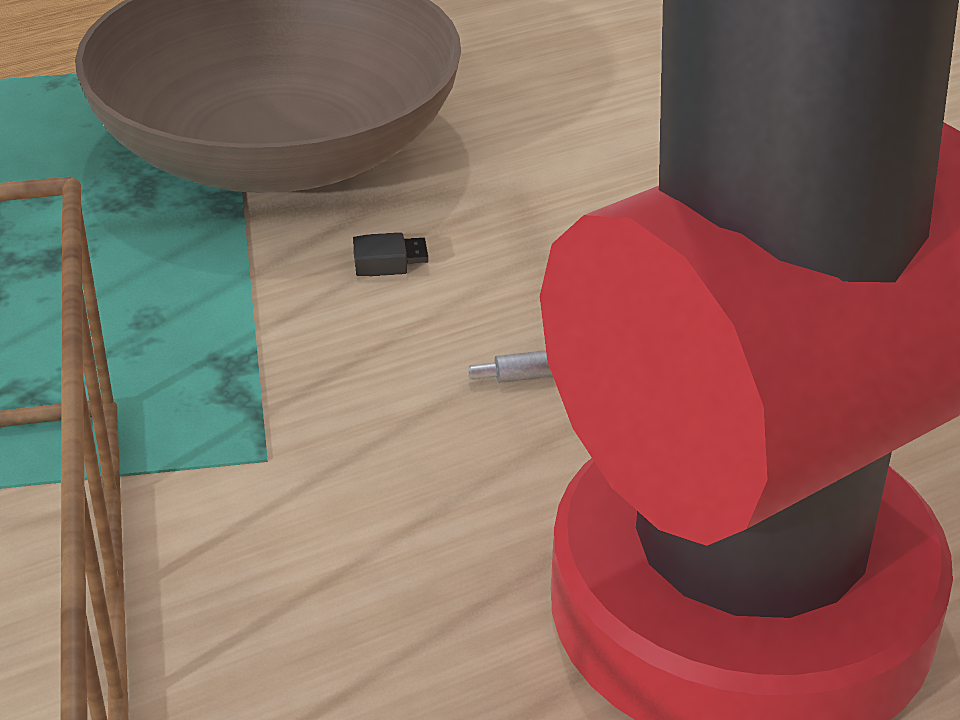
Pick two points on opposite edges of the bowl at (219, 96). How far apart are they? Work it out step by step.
Real size ≈ 15.0 cm
Edges: (85, 96), (447, 96)
Size in the image = 447 - 85 = 362 px
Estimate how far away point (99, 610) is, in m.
0.469
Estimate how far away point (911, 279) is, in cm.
42.3
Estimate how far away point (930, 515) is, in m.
0.520
